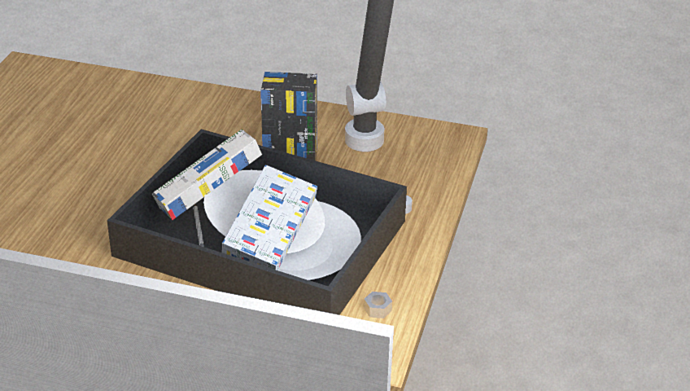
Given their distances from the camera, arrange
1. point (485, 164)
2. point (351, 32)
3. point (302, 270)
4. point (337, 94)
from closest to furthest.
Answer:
point (302, 270)
point (485, 164)
point (337, 94)
point (351, 32)

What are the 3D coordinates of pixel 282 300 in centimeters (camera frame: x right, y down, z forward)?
(-9.7, 16.2, 188.2)

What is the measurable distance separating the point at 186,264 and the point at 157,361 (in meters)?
0.294

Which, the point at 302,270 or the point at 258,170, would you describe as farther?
the point at 258,170

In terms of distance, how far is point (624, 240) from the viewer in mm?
3135

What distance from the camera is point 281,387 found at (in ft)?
5.335

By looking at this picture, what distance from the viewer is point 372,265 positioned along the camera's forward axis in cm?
198.4

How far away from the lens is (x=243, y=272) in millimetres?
1886

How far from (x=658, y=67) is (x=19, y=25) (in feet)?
6.835

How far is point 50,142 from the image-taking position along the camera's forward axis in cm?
226.8

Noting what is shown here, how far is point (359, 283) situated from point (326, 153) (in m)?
0.384

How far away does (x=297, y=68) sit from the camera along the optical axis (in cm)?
381.4

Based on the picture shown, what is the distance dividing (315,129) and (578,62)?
6.225 ft

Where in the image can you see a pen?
(198,226)

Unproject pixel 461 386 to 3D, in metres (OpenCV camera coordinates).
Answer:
(0.260, 0.425, 2.703)

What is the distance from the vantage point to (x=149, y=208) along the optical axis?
206.1 centimetres

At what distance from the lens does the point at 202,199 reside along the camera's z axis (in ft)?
6.979

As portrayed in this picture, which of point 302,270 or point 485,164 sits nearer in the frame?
point 302,270
